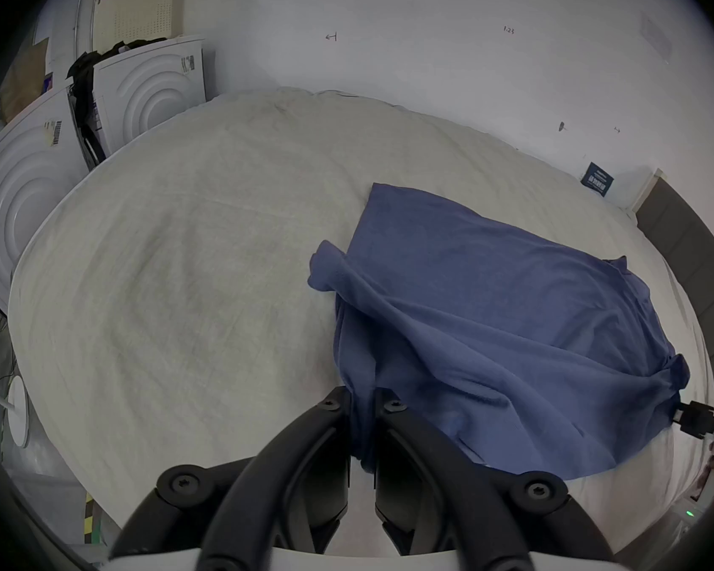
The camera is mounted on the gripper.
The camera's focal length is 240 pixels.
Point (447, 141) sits 50.5 centimetres from the camera.
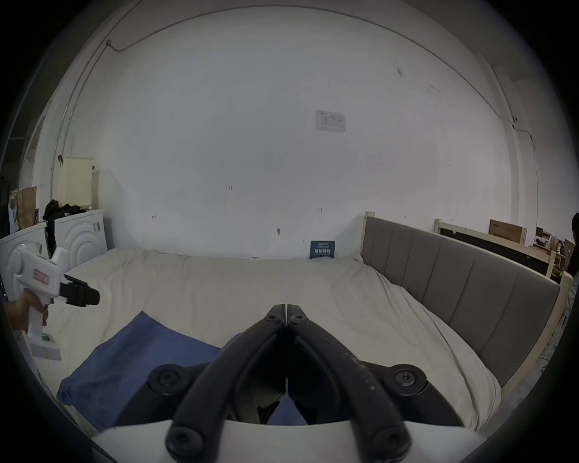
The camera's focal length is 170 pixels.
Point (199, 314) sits 49.6 centimetres from the camera.
